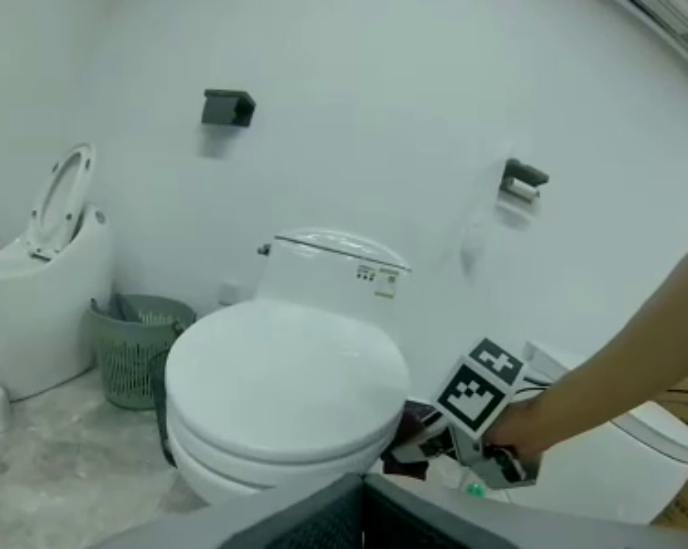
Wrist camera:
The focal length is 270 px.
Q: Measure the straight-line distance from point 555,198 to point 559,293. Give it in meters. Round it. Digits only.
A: 0.41
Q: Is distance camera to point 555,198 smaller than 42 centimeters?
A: no
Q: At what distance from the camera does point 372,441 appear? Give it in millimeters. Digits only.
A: 247
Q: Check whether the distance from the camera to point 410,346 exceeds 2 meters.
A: no
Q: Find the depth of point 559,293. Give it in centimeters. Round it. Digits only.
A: 101
